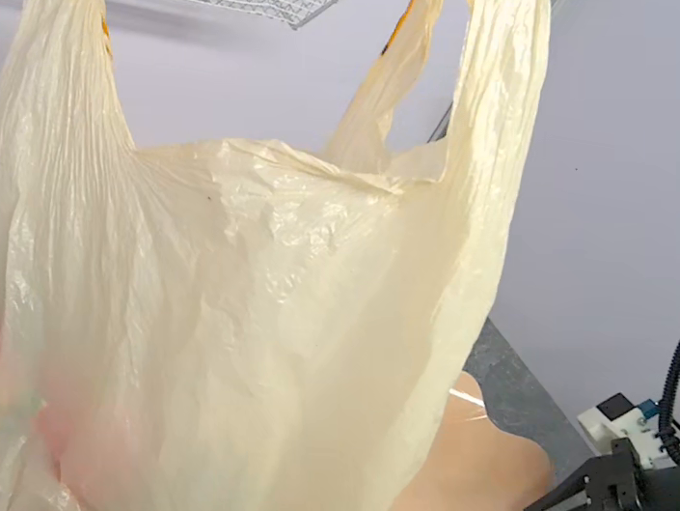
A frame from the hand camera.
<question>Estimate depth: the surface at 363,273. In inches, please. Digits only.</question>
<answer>13.3</answer>
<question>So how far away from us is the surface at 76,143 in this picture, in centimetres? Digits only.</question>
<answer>35.9</answer>
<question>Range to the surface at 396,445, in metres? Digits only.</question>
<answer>0.344</answer>
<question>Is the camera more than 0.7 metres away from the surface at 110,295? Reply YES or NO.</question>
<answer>NO</answer>
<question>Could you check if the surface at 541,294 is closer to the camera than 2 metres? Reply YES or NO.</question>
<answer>YES</answer>
